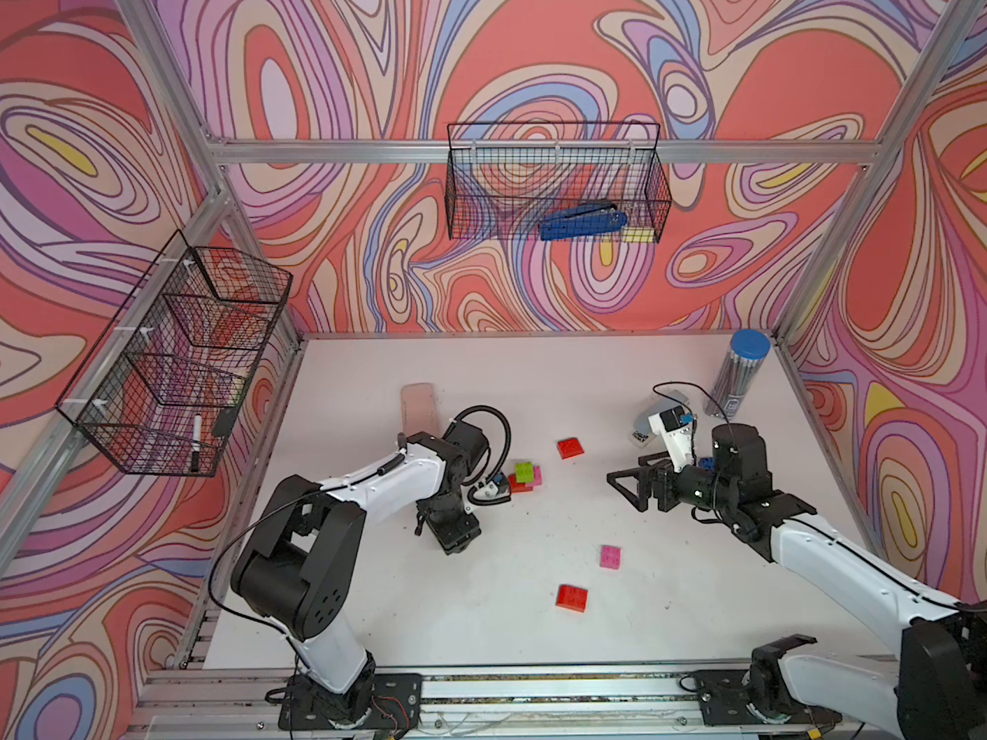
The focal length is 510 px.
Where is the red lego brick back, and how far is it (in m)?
(569, 448), 1.004 m
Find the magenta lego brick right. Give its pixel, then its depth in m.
(611, 557), 0.874 m
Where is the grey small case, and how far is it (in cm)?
(637, 438), 102.9 cm
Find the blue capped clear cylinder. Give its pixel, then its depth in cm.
(750, 346), 92.9 cm
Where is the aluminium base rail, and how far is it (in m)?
(553, 721), 0.742 m
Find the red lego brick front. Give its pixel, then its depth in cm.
(574, 598), 83.1 cm
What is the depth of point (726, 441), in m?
0.674
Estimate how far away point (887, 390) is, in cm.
91.6
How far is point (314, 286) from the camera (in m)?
1.159
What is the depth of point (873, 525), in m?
0.967
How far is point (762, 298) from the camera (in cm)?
120.2
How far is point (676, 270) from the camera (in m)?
1.142
